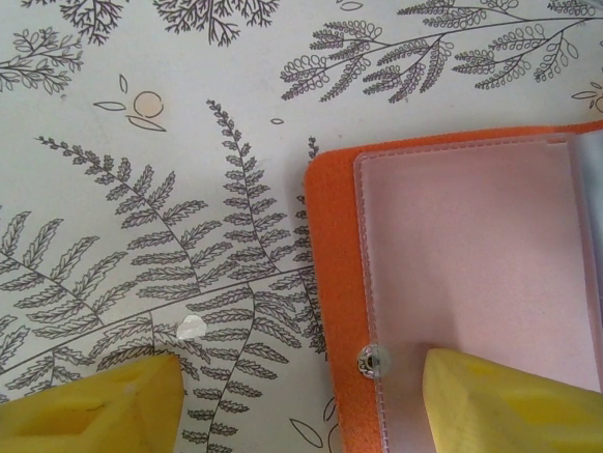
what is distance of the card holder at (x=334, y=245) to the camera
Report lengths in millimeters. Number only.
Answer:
96
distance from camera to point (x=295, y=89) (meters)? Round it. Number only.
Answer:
0.11
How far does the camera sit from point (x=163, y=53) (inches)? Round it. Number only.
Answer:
4
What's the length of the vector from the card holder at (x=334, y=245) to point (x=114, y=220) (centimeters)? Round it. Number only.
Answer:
6
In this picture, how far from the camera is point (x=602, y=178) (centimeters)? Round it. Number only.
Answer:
10
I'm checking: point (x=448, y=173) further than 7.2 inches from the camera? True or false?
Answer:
False.
